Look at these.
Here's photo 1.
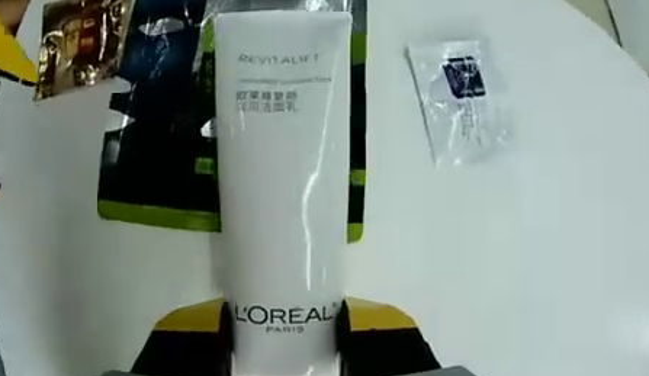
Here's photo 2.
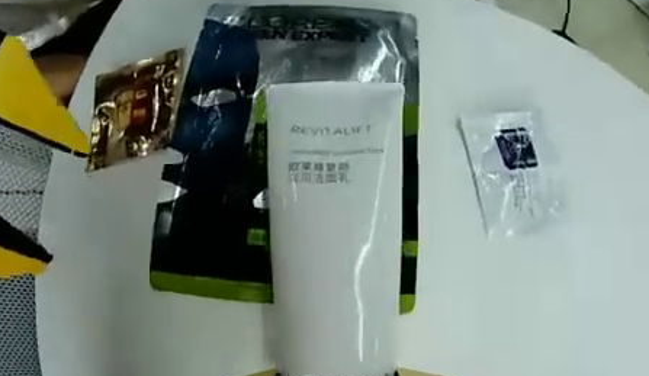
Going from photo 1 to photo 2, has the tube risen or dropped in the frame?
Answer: dropped
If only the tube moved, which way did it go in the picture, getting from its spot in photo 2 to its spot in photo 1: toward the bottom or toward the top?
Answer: toward the top
